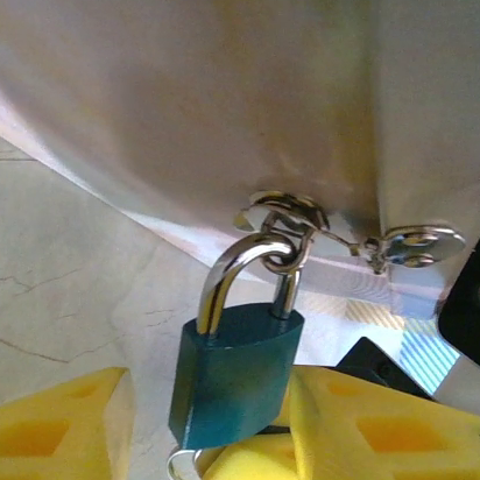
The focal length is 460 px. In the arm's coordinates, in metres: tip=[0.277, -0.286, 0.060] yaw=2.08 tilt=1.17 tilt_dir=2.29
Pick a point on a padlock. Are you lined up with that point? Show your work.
Padlock: at (238, 350)
Going straight down, the gripper lands at: (210, 390)
Gap right in the image ≈ -0.003 m
Gap up in the image ≈ 0.012 m
Image right, in the arm's axes = (cos(yaw), sin(yaw)) = (cos(2.08), sin(2.08)) = (-0.487, 0.873)
Image up, in the arm's axes = (-sin(yaw), cos(yaw)) = (-0.873, -0.487)
Move = gap right × image right + gap up × image up = -0.003 × (-0.487, 0.873) + 0.012 × (-0.873, -0.487) = (-0.009, -0.008) m
Goal = tip + move = (0.277, -0.286) + (-0.009, -0.008) = (0.268, -0.294) m
Distance to move = √((-0.009)² + (-0.008)²) = 0.012 m
Lined up (within 0.02 m)? 0.012 < 0.02, so yes
